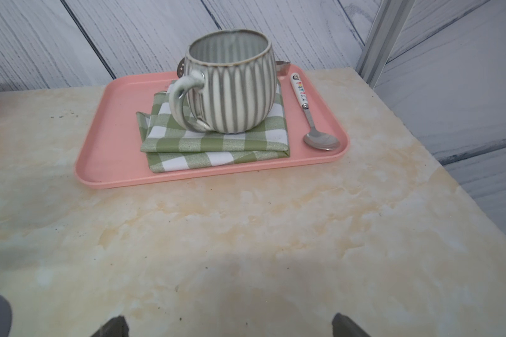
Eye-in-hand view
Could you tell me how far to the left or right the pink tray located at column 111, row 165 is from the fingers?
My estimate is 139 millimeters left.

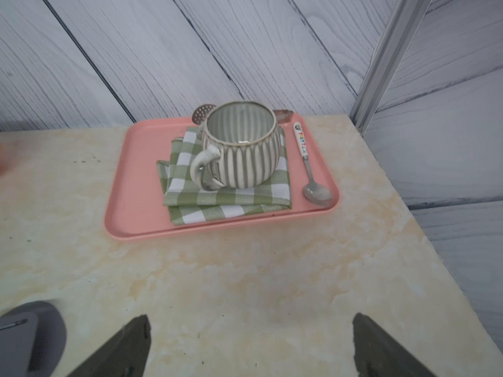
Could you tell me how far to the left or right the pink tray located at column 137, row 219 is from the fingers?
My estimate is 146 millimeters left.

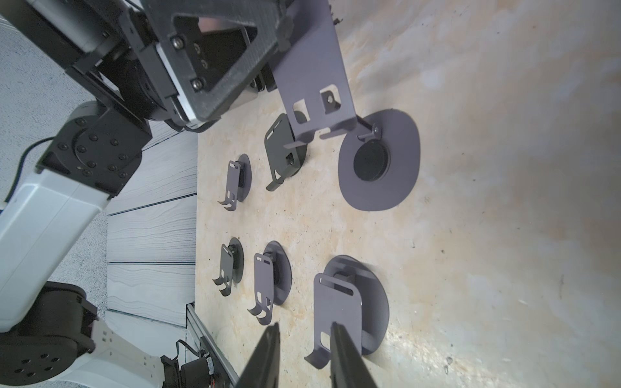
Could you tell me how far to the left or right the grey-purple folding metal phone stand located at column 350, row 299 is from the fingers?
My estimate is 38 millimeters right.

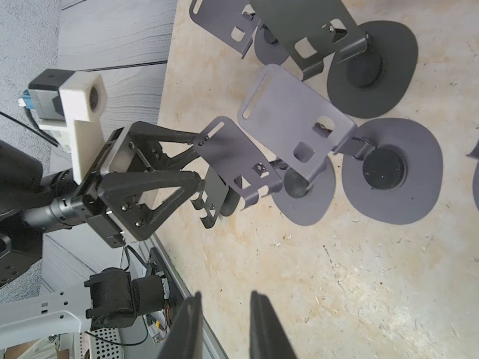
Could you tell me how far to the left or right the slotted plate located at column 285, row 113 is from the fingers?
My estimate is 44 millimeters right.

